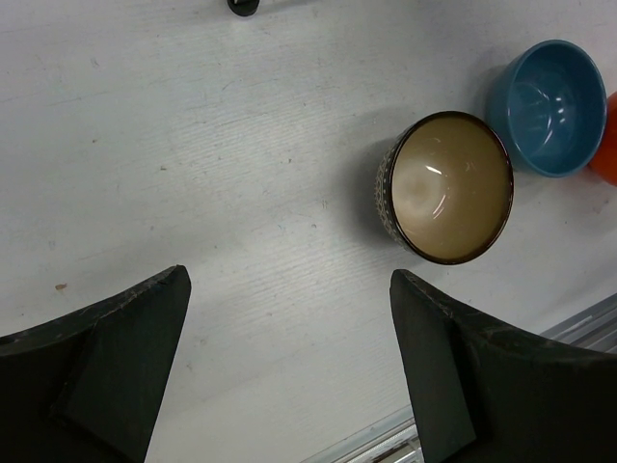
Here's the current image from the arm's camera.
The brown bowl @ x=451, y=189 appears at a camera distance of 32.4 cm.
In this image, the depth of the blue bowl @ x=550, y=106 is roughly 36.5 cm.
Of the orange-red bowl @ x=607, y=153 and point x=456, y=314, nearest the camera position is point x=456, y=314.
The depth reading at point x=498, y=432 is 6.9 cm.
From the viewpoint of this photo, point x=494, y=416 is 6.9 cm away.
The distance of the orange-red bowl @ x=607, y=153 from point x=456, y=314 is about 36.4 cm.
